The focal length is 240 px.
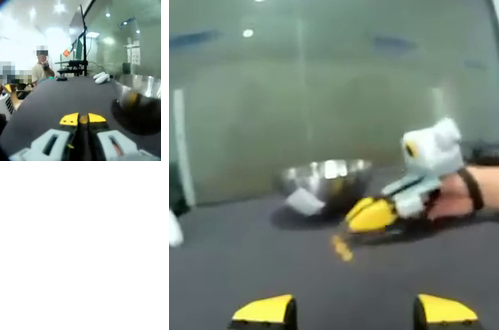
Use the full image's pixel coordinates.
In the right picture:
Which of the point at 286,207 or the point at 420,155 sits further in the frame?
the point at 286,207

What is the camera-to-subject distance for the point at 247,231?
0.43 m

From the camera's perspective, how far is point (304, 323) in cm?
18.3

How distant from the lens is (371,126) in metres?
0.91

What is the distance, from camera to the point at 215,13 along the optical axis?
2.042ft

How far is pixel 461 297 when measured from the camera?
18.1 cm

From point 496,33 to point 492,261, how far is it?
6.028 ft

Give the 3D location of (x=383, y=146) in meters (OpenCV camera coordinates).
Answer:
(0.195, -0.076, 0.944)

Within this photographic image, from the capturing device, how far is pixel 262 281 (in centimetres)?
25.7

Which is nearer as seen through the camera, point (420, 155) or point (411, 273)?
point (411, 273)

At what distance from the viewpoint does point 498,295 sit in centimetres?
16.6

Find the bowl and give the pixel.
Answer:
(326,179)

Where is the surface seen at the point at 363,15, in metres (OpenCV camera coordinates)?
(0.108, -0.618, 0.851)

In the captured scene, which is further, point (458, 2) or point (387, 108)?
point (458, 2)

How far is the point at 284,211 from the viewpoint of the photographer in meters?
0.53

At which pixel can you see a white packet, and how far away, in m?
(305,203), 0.415 m

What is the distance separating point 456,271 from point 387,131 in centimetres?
77.0

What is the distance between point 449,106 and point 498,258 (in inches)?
41.01

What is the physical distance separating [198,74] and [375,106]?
65.3 cm
